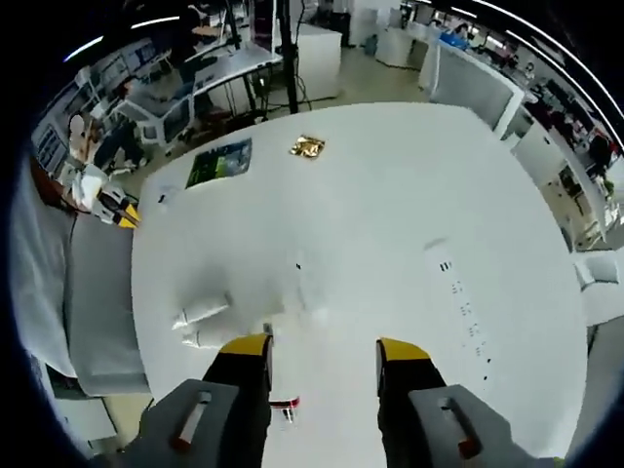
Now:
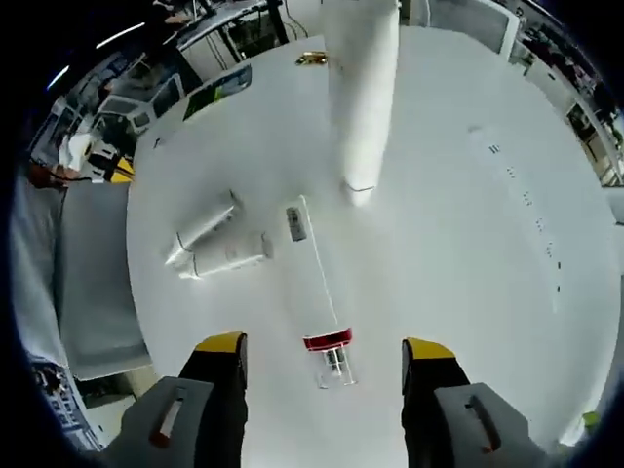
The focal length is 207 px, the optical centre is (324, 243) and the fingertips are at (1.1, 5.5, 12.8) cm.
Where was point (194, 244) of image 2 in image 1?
[197, 323]
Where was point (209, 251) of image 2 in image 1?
[209, 333]
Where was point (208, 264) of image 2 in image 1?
[208, 341]
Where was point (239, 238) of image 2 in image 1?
[231, 331]
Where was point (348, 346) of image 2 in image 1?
[297, 407]
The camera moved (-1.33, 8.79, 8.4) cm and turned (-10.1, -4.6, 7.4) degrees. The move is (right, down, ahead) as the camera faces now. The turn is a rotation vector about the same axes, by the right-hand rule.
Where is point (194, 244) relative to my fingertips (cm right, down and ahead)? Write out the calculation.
Same point in image 1: (197, 323)
Lens distortion: too large to triangulate
Depth by eye ≈ 18.3 cm
Right of the camera ≈ -13.4 cm
Down from the camera ≈ 0.0 cm
Offset = (right, down, depth) - fingertips = (-13.4, 0.0, 18.3) - (1.1, 5.5, 12.8) = (-14.5, -5.5, 5.5) cm
Would the fingertips close on that exact spot? no
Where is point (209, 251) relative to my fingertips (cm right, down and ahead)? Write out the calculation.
Same point in image 1: (209, 333)
Lens distortion: too large to triangulate
Depth by eye ≈ 17.4 cm
Right of the camera ≈ -10.9 cm
Down from the camera ≈ 0.7 cm
Offset = (right, down, depth) - fingertips = (-10.9, 0.7, 17.4) - (1.1, 5.5, 12.8) = (-12.0, -4.8, 4.6) cm
Would the fingertips close on that exact spot? no
